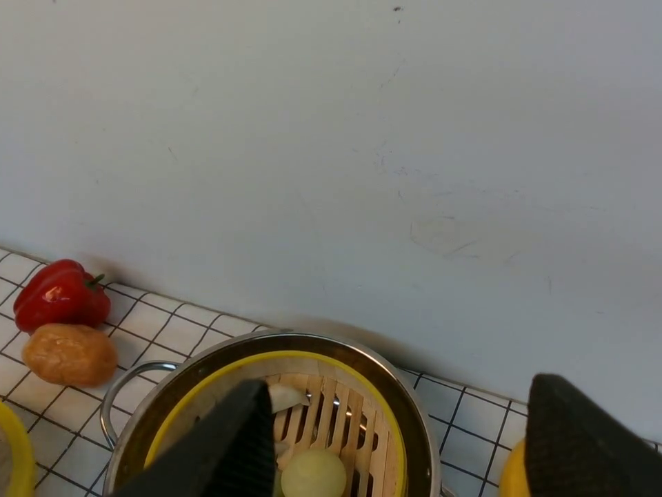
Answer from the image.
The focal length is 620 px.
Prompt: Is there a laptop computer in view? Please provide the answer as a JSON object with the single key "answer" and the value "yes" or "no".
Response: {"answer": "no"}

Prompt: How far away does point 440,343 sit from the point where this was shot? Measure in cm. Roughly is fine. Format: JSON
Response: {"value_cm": 62}

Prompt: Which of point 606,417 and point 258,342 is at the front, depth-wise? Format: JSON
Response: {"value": "point 606,417"}

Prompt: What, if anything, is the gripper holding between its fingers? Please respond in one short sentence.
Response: The gripper is not holding anything between its fingers.

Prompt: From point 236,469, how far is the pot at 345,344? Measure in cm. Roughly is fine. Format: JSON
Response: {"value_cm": 53}

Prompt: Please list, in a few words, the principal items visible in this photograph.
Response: Red pepper, brown lumpy item, metal pot, slatted wooden piece, pale round item, yellow objects

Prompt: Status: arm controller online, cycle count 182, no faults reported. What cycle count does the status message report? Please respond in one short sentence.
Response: The reported cycle count is 182.

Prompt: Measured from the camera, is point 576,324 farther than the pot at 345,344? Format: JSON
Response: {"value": false}

